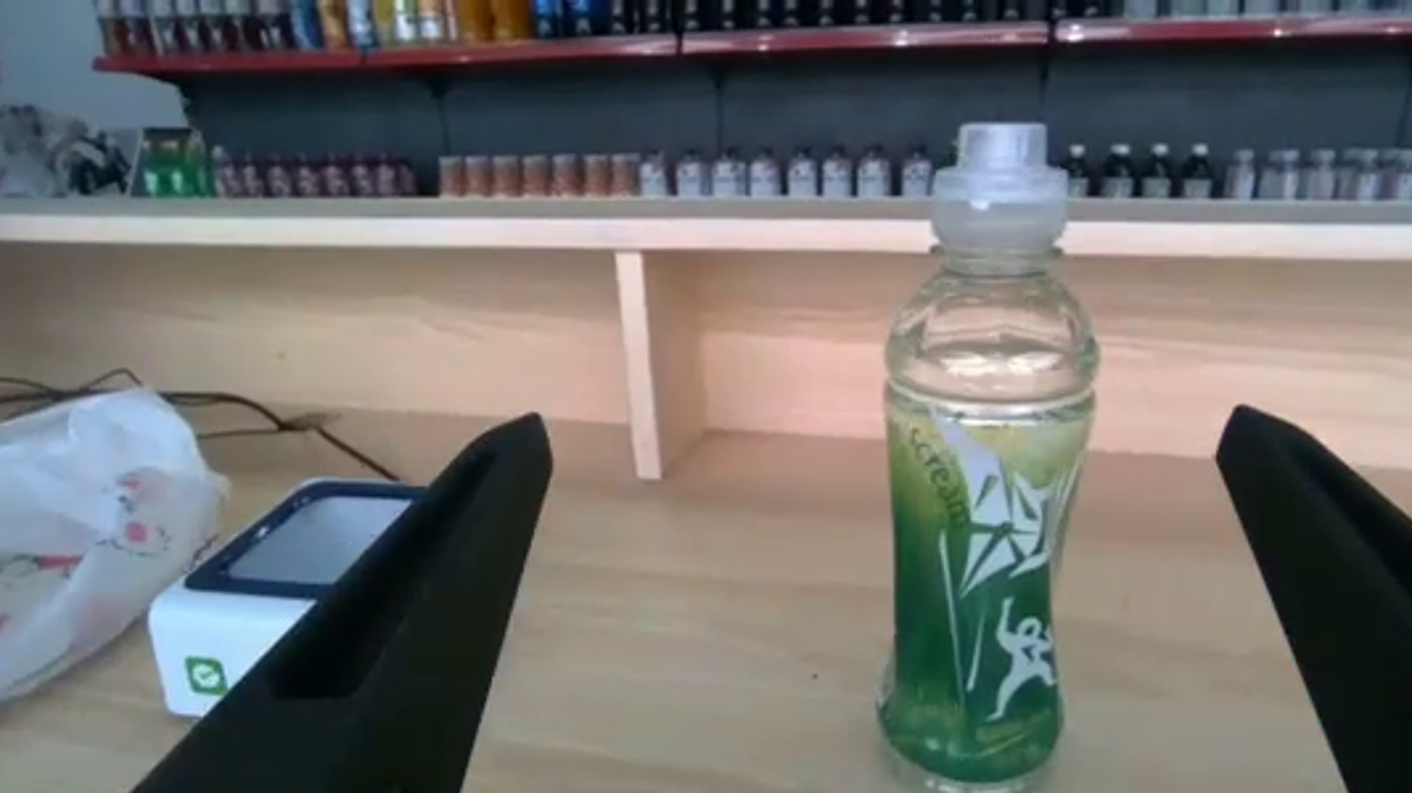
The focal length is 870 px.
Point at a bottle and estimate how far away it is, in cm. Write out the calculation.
Location: (992, 355)
Endpoints: (889, 463), (1077, 468)
Apparent size = √((1077 − 889)² + (468 − 463)²) = 188 px
Actual size ≈ 5.9 cm
Distance = focal length × actual size ÷ apparent size = 870 × 5.9 ÷ 188 = 27.3 cm
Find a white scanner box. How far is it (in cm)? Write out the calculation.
Location: (223, 617)
Endpoints: (159, 676), (354, 482)
Apparent size = √((354 − 159)² + (676 − 482)²) = 275 px
Actual size ≈ 12.4 cm
Distance = focal length × actual size ÷ apparent size = 870 × 12.4 ÷ 275 = 39.2 cm
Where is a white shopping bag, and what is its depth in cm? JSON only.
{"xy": [133, 516], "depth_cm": 47.6}
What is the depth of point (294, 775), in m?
0.068
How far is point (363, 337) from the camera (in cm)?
75.0
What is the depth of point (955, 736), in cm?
32.3
